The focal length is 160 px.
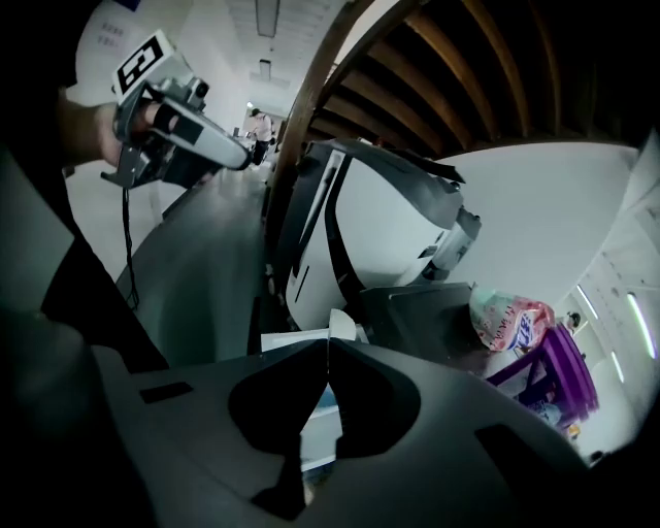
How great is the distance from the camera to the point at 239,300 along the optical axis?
3.348 feet

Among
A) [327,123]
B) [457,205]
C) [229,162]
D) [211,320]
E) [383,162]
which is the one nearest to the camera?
[229,162]

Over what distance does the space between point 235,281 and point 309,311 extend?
78.7 cm

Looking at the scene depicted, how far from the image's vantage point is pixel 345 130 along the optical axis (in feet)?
3.919

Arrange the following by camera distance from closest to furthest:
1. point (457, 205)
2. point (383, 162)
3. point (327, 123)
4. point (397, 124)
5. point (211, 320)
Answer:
point (383, 162)
point (457, 205)
point (211, 320)
point (397, 124)
point (327, 123)

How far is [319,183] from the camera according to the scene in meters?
0.544

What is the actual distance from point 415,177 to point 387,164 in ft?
0.276

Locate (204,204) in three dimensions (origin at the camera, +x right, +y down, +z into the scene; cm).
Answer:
(-168.8, -79.7, 172.7)

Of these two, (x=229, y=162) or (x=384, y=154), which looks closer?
(x=229, y=162)

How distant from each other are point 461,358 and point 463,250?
40.77 inches

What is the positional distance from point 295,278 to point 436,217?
61.8 cm

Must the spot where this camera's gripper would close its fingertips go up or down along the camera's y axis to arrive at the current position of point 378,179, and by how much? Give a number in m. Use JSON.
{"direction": "up", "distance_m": 0.273}

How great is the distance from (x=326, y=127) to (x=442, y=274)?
5.264 feet

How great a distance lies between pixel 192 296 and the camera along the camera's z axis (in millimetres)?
885

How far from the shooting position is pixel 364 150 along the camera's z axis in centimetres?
41.2

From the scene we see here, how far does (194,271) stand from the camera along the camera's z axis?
3.367 feet

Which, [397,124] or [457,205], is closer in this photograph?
[457,205]

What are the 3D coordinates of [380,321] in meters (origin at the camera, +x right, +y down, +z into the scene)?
(0.072, 0.082, 0.204)

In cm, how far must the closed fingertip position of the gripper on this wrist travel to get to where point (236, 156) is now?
17.0

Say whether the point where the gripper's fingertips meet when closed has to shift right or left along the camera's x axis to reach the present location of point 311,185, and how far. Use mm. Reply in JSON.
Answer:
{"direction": "left", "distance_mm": 58}

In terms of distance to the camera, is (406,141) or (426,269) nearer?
(426,269)

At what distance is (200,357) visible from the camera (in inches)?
25.63

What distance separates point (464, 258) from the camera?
109.4 centimetres

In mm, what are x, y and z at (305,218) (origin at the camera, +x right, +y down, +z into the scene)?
(-94, -186, 630)

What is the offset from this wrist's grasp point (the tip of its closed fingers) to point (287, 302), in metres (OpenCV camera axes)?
(-0.220, 0.167, 0.724)

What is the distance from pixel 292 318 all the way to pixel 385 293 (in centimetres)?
67.5

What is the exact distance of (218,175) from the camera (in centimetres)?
259.7
